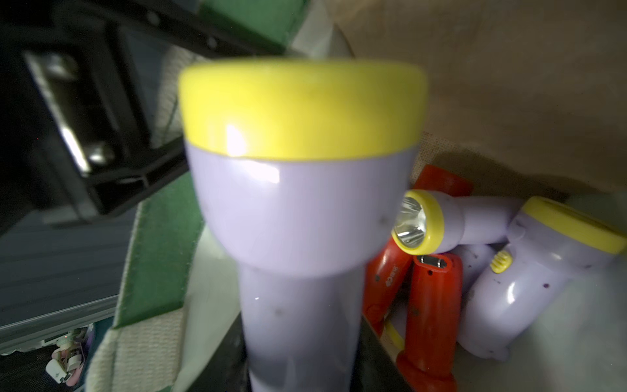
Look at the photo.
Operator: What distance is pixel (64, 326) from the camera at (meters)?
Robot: 0.461 m
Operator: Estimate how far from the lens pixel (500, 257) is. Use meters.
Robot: 0.165 m
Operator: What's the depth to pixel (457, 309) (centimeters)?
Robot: 17.5 cm
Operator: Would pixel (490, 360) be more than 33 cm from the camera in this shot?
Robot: no
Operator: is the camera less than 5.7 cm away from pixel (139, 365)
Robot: no
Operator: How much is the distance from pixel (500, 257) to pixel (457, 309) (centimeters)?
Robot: 5.0 cm
